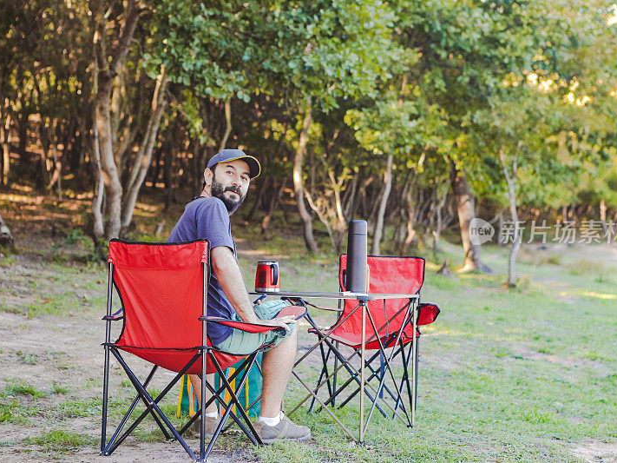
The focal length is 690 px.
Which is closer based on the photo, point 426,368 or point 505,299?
point 426,368

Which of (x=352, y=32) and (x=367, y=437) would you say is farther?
(x=352, y=32)

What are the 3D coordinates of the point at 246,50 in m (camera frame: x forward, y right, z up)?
(9.97, -0.90, 2.61)

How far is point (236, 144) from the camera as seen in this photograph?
2204 centimetres

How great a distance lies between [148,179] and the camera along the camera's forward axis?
3114 centimetres

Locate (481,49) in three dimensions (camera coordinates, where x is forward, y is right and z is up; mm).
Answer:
(13738, 3448, 3639)

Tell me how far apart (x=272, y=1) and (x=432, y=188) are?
14850mm

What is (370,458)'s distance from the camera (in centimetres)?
346

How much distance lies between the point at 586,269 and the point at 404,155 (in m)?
8.54

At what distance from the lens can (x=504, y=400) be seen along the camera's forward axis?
17.6 feet

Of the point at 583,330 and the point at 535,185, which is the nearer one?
the point at 583,330

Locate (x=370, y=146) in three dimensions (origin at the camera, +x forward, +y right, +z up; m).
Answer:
(14.61, 1.33, 1.80)

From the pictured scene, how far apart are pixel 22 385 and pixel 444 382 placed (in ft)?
11.1

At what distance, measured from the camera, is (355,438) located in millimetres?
3779

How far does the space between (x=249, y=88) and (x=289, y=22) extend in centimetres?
160

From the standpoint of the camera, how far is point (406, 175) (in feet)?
65.7

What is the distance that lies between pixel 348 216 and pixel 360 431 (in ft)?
59.9

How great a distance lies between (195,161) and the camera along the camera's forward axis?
2086cm

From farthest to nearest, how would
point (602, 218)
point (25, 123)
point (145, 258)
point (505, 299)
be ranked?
point (602, 218) → point (25, 123) → point (505, 299) → point (145, 258)

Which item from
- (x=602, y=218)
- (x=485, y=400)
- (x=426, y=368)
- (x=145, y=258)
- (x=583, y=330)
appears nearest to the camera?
(x=145, y=258)

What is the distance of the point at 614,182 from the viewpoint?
120 ft

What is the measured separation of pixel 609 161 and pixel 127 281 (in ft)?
49.1

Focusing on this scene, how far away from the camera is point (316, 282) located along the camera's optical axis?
13780 millimetres
